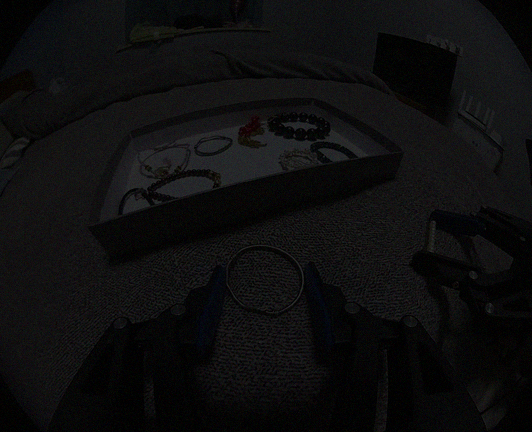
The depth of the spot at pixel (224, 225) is 0.147 m.
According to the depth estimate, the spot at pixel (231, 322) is 0.099 m from the camera.
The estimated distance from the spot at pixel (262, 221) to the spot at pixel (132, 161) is 0.199 m.
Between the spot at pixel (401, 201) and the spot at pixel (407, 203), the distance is 0.006 m.
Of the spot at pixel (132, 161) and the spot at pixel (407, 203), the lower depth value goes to the spot at pixel (407, 203).
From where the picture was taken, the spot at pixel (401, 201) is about 0.169 m away.
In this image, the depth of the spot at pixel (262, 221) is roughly 0.151 m.
